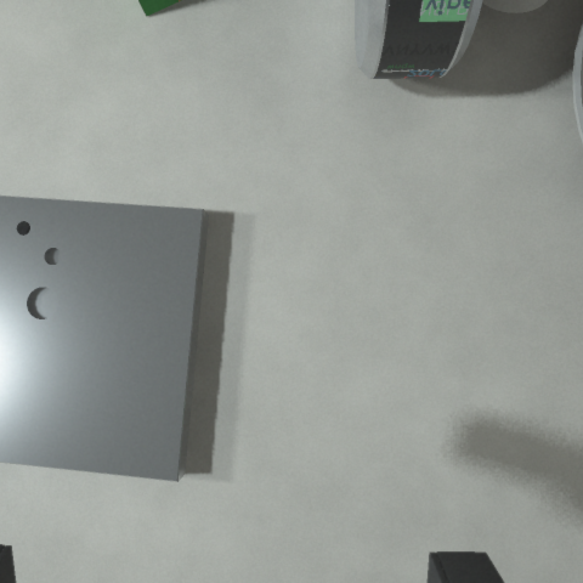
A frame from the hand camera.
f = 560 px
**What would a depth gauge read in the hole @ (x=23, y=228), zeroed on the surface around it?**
0.9 centimetres

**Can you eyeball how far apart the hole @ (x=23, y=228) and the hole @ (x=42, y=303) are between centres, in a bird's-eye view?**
3.3 centimetres

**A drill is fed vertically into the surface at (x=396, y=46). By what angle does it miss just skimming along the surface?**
14 degrees

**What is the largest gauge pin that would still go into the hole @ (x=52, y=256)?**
0.7 centimetres

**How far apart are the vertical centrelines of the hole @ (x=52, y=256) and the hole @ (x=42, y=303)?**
2.0 centimetres

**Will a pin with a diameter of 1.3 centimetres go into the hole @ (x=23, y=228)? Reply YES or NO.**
NO

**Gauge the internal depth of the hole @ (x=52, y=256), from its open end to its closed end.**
0.3 centimetres

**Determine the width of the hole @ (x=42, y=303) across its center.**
1.4 centimetres

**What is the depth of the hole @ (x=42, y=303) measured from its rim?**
0.3 centimetres

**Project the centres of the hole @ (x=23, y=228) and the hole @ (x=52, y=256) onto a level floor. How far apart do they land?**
1.8 centimetres

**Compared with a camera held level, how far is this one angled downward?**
85 degrees

